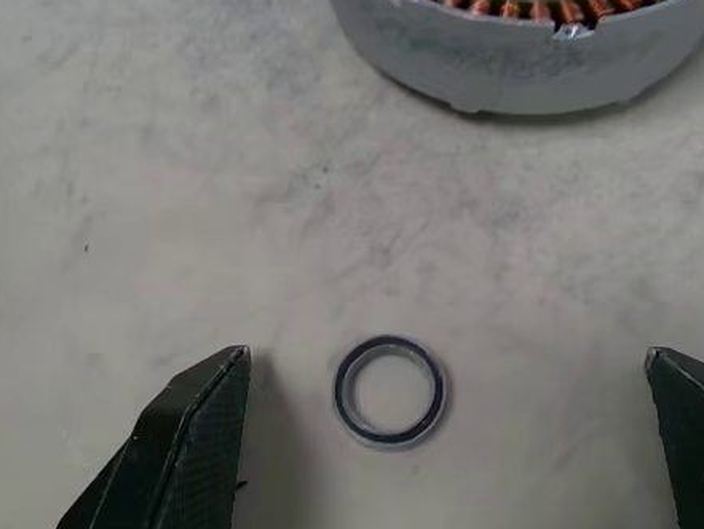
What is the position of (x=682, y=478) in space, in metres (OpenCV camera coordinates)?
(0.046, 0.030, 0.084)

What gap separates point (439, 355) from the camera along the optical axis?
0.110 m

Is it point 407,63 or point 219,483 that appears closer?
point 219,483

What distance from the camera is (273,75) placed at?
0.138 metres

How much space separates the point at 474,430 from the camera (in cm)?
10.3

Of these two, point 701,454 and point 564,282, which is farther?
point 564,282

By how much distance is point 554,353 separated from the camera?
0.355ft

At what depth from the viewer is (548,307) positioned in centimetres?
11.2

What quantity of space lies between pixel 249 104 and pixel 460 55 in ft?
0.153

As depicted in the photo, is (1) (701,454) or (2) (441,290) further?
(2) (441,290)

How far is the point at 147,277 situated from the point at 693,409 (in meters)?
0.094

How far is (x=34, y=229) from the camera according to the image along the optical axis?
12.6 centimetres

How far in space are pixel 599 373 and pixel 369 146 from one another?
62 millimetres

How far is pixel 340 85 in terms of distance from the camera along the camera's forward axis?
0.445ft

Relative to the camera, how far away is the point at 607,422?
0.103 m

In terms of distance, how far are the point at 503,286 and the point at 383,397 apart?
0.098 feet

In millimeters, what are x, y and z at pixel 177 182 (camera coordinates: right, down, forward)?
(-35, -16, 128)

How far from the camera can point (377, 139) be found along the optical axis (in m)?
0.130

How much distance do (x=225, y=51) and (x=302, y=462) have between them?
9.0cm

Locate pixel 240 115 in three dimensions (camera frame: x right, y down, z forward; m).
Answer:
(-0.023, -0.031, 0.134)

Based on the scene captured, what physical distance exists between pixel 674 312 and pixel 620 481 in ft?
0.106
